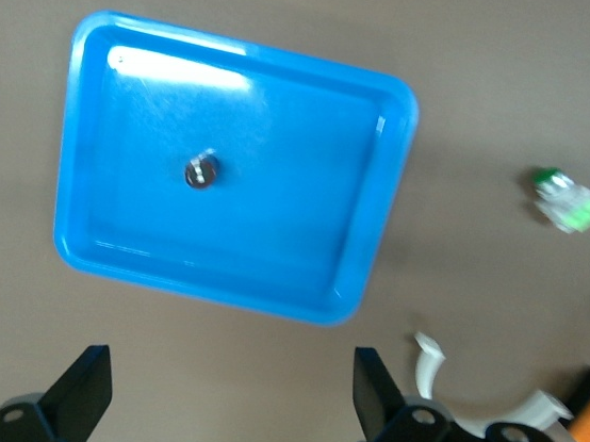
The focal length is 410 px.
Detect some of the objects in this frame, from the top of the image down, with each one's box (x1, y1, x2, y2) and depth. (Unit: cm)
- blue plastic tray: [54, 12, 417, 324], 43.9 cm
- small dark metal cylinder: [184, 152, 218, 190], 39.8 cm
- white curved plastic object: [415, 332, 573, 438], 48.7 cm

